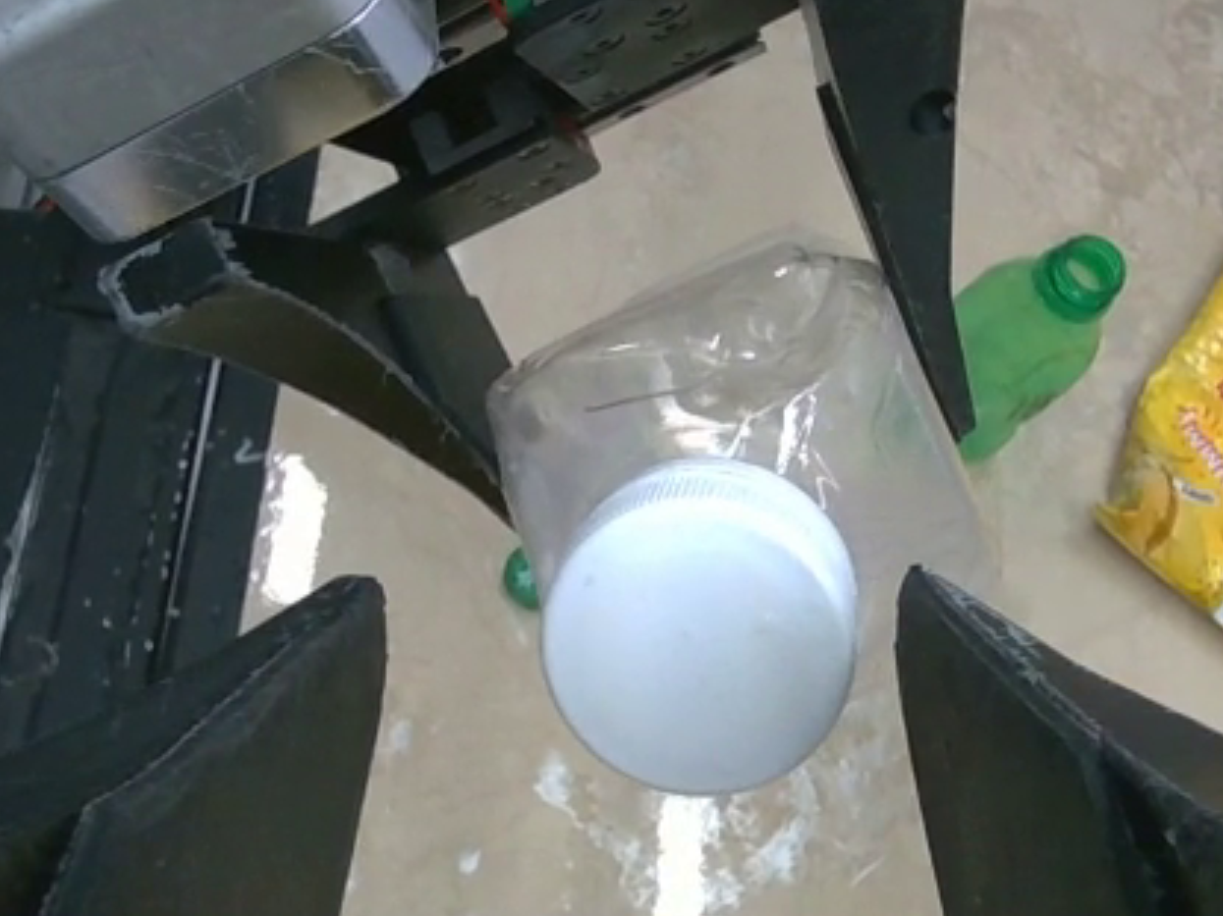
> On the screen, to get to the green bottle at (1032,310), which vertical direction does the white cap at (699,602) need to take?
up
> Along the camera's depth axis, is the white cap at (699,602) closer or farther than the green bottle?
closer
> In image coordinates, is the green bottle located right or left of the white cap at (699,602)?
right
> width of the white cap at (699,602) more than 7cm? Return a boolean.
false
